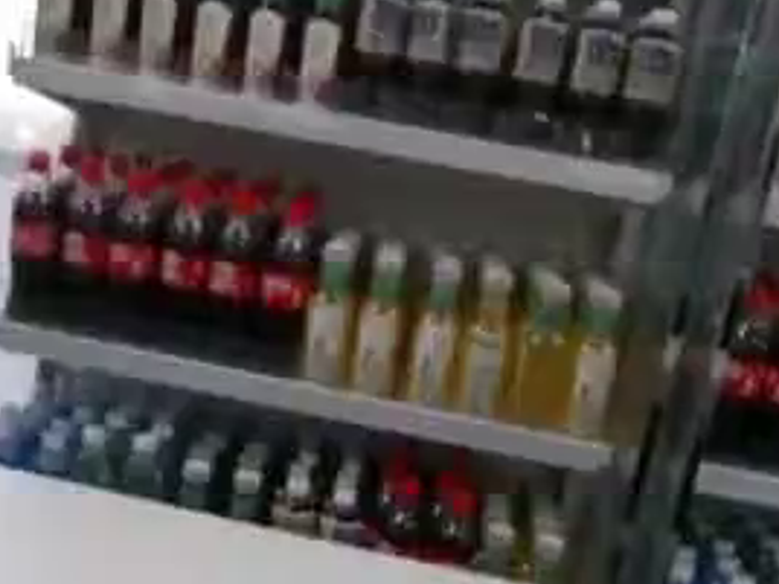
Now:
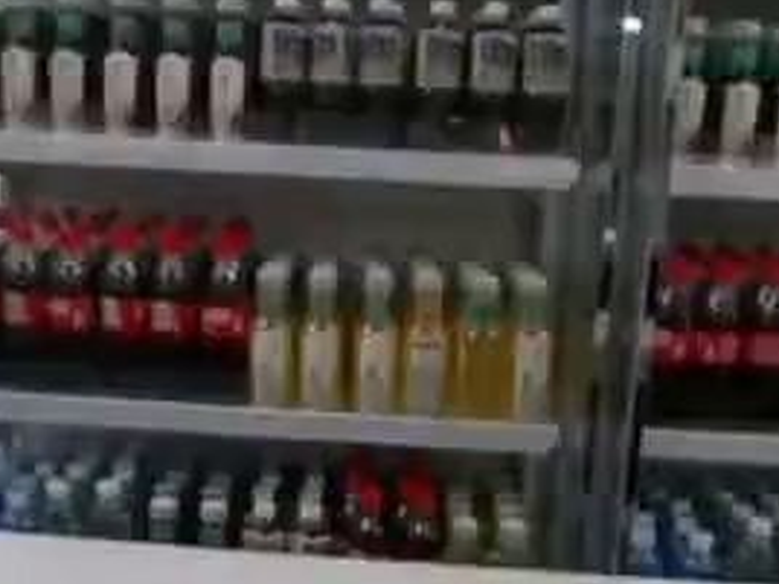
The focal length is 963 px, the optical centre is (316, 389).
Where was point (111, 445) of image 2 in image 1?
[154, 400]
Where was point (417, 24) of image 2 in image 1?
[523, 12]
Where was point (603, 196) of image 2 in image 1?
[691, 215]
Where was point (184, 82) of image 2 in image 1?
[276, 42]
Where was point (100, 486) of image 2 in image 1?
[137, 440]
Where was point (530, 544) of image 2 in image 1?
[564, 563]
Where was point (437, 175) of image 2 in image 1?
[523, 171]
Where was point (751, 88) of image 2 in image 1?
out of view
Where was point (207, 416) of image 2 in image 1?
[254, 385]
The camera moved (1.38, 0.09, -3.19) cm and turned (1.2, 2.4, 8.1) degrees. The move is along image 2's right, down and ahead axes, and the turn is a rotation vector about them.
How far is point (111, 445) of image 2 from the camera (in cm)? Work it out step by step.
Same point in image 1: (154, 400)
Lens distortion: small
Corrected for the turn = (154, 400) rotated by (-1.2, -2.4, -8.1) degrees = (117, 446)
Parallax in x = 117 - 111 = 6 px, too small to triangulate
Depth by eye ≈ 158.3 cm
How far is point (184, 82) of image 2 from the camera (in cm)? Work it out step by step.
Same point in image 1: (276, 42)
Lens distortion: small
Corrected for the turn = (276, 42) rotated by (-1.2, -2.4, -8.1) degrees = (189, 75)
Parallax in y = 75 - 82 = -7 px, too small to triangulate
Depth by eye ≈ 130.9 cm
